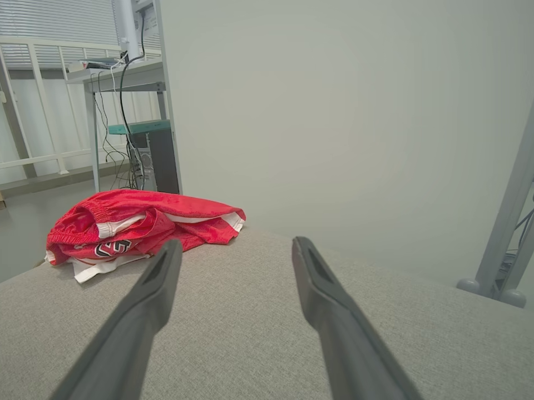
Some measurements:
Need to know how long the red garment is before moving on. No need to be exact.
31cm.
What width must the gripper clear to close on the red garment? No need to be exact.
10cm.
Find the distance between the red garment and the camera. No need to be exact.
37cm.
